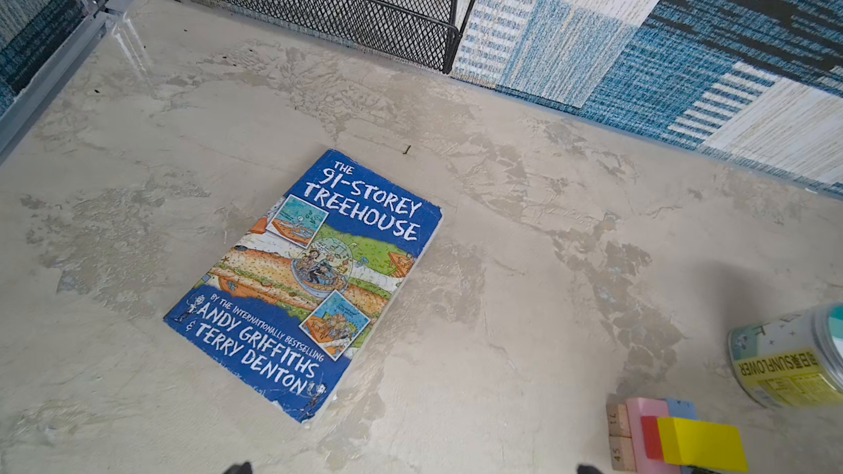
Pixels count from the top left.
Operator: Which way should the wrist camera pan, right or left, to bring the plain wood slab at (619, 439) to the middle of the image?
Options: right | left
Robot: right
Operator: Swinging the camera to the right, is the plain wood slab at (619, 439) lost from view later or earlier than the middle of the current shot?
Options: later | earlier
Robot: later
